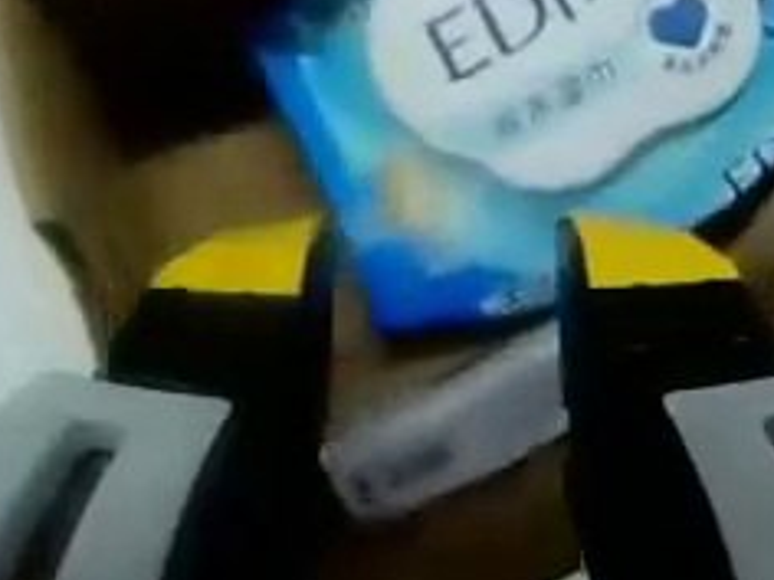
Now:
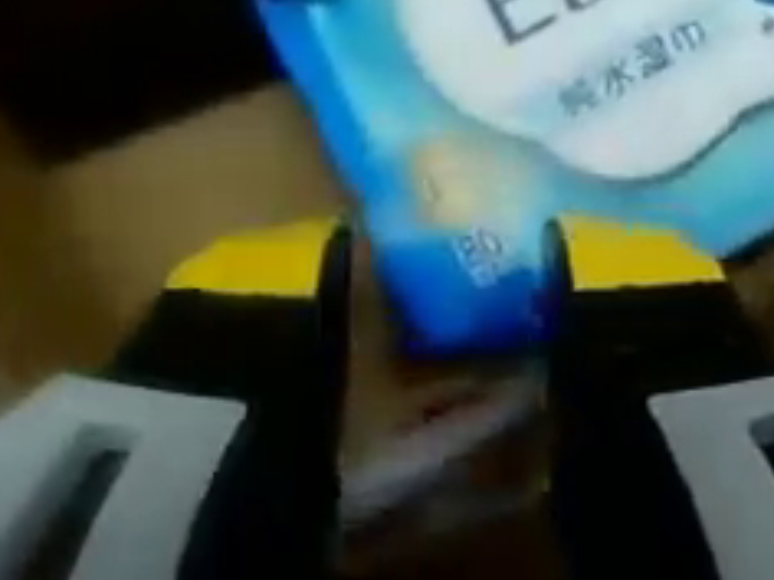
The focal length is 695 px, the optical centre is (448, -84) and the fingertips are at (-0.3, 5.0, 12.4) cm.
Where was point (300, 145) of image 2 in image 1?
[290, 164]
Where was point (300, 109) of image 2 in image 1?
[290, 136]
